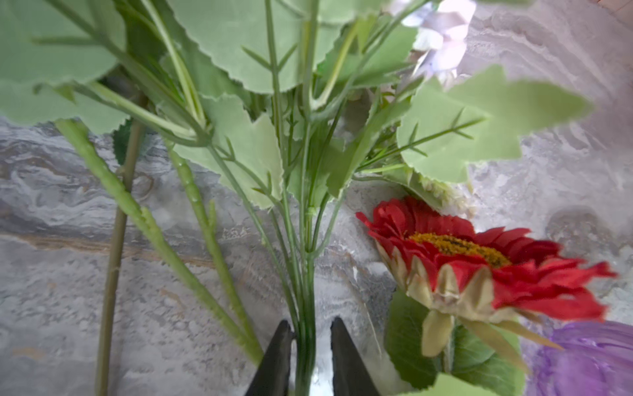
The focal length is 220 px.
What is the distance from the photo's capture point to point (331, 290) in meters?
0.13

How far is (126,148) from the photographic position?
0.350ft

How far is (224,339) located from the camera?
0.11 meters

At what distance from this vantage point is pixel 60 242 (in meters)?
0.10

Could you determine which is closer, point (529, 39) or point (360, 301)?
point (360, 301)

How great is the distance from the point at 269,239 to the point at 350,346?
64 mm

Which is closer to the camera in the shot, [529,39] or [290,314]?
[290,314]

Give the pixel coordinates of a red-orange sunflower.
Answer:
(462, 254)

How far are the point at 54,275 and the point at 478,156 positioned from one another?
0.19m

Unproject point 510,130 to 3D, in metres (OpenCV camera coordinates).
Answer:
(0.078, -0.027, 0.086)

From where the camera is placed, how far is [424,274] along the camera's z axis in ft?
0.31

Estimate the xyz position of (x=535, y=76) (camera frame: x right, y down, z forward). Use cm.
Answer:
(23.6, -12.5, 23.1)

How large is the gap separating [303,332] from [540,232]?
21.7 cm

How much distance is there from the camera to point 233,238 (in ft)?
0.39

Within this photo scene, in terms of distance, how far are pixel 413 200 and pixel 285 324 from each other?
107mm

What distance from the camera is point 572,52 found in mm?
265

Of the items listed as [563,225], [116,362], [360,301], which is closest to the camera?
[116,362]

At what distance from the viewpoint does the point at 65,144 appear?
0.346 ft
